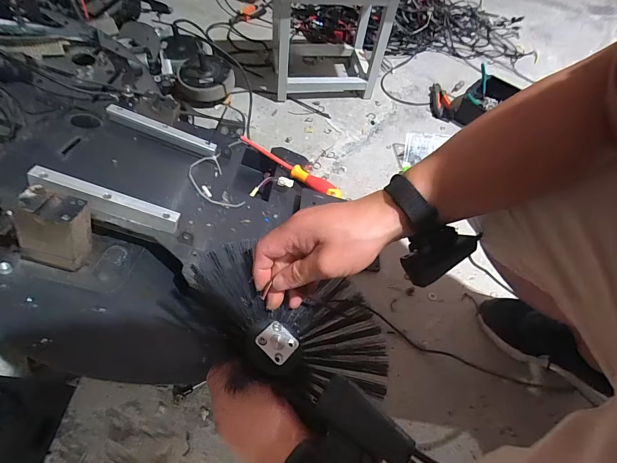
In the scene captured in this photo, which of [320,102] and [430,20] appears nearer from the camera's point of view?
[320,102]

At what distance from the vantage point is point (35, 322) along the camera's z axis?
36.2cm

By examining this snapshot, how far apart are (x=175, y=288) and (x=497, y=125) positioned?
0.424 m

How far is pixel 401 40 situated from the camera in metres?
1.153

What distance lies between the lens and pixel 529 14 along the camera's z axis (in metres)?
1.324

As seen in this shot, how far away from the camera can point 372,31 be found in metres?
1.115

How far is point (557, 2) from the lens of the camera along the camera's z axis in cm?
149.5

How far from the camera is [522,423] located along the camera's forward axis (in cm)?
55.7

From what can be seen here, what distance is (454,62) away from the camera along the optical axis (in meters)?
1.152

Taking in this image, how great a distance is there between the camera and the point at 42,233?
0.372 metres

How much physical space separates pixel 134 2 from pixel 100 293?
111.4cm

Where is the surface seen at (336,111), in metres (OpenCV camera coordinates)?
(0.079, -0.340, 0.946)

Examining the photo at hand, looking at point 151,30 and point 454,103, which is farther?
point 454,103

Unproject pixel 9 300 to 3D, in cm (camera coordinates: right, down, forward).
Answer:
(-33.2, 7.7, 37.0)

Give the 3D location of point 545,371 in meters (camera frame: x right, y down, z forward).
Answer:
(0.422, 0.248, 0.591)

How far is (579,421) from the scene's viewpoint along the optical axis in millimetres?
295

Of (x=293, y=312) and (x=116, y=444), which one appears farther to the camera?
(x=116, y=444)

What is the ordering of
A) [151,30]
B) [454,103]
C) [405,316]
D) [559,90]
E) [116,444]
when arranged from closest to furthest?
[559,90]
[116,444]
[405,316]
[151,30]
[454,103]

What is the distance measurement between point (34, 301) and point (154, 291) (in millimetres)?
124

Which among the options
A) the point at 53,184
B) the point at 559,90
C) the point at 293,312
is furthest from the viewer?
the point at 53,184

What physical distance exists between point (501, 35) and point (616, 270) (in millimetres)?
1288

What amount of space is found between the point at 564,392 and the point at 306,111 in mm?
849

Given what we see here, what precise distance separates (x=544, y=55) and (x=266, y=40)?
0.988m
